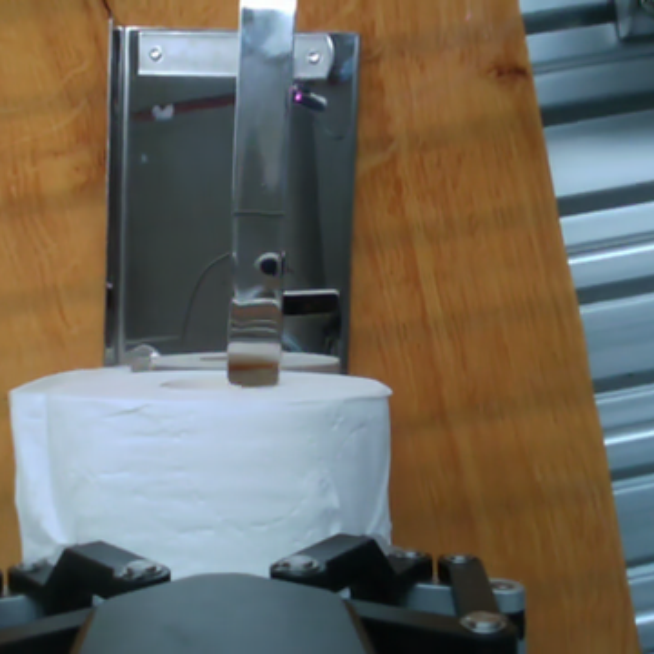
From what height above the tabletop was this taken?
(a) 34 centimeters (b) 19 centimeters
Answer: (a)
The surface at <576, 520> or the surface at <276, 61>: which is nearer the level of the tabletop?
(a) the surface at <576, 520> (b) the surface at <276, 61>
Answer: (a)
